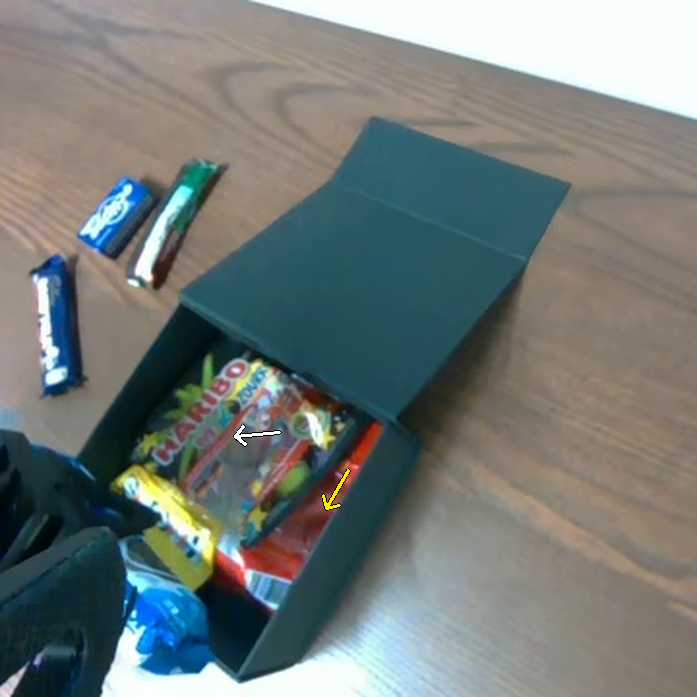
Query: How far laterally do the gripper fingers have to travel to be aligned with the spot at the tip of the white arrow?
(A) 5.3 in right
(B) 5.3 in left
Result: (B)
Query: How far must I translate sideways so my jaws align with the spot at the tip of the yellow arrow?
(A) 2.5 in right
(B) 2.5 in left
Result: (B)
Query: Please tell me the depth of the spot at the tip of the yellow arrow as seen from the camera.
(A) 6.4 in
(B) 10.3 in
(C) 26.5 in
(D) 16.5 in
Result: (D)
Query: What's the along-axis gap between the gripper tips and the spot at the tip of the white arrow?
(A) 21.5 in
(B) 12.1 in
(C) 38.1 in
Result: (B)
